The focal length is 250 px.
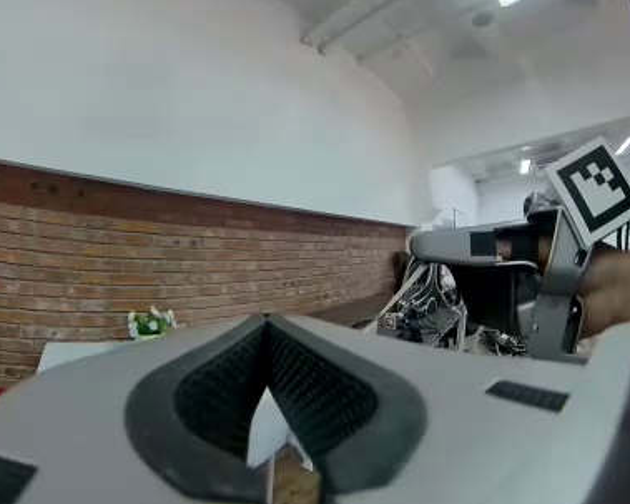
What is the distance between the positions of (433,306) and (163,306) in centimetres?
153.8

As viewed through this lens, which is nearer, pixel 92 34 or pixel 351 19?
pixel 92 34

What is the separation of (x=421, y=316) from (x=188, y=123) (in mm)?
1570

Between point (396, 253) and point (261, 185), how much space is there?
1.92 metres

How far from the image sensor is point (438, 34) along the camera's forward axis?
1945mm

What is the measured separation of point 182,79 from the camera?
0.86 meters

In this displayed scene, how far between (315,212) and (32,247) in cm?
146.1

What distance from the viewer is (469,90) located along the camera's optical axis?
242.6 centimetres

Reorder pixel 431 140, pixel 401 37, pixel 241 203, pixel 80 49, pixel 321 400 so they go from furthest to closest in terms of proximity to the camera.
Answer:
pixel 431 140, pixel 401 37, pixel 241 203, pixel 80 49, pixel 321 400

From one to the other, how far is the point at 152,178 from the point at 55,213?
425 mm

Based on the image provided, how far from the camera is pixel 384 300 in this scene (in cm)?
220.4

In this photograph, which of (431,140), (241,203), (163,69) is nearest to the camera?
(163,69)

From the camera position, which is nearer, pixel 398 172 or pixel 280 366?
pixel 280 366

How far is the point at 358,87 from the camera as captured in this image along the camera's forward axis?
2.06 m

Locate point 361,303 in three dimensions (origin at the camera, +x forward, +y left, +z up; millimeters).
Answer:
(2061, -370, -411)

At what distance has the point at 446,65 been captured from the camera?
2.52 metres

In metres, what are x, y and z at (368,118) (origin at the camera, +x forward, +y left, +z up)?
(2.148, -0.541, 1.209)

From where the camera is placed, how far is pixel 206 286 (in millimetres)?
1168

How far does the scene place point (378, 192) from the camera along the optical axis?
7.149ft

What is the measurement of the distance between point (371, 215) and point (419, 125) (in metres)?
1.70

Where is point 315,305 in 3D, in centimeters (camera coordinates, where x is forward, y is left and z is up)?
(175.8, -0.4, -36.4)

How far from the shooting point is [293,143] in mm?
1410

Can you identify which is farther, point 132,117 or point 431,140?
point 431,140
